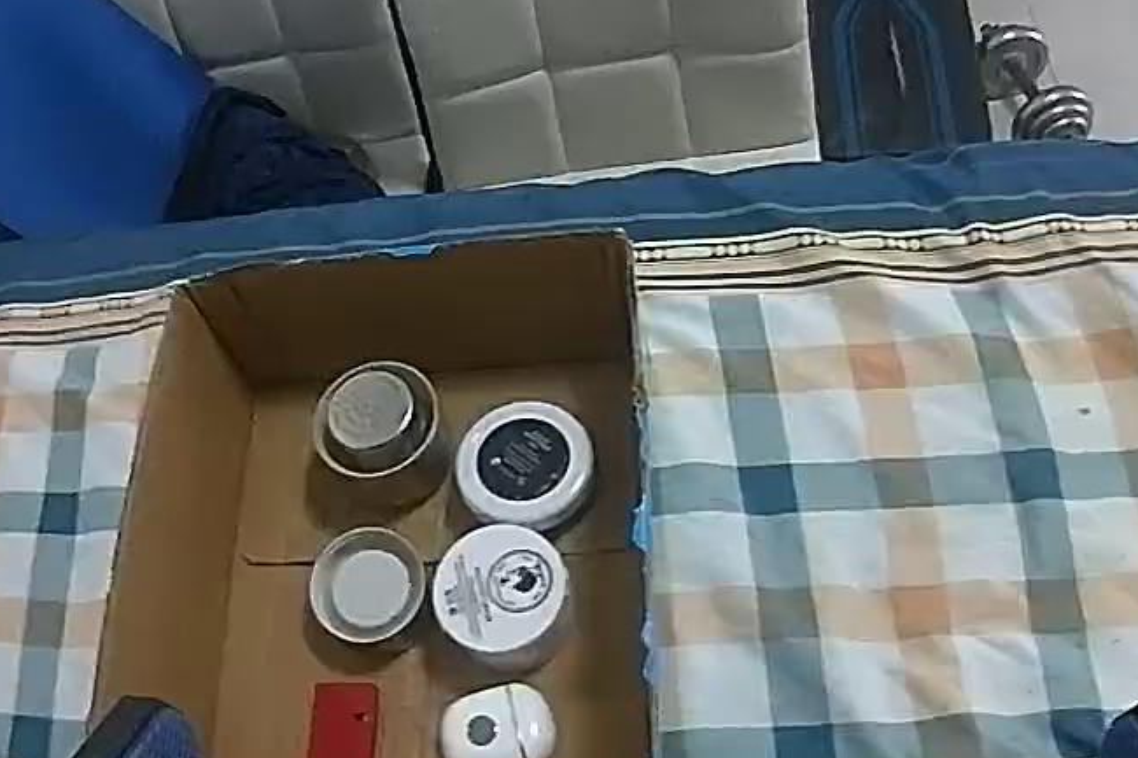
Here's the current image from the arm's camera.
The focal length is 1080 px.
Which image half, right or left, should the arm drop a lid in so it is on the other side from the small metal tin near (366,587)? right
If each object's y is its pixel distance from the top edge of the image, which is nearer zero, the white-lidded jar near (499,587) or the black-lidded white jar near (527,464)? the black-lidded white jar
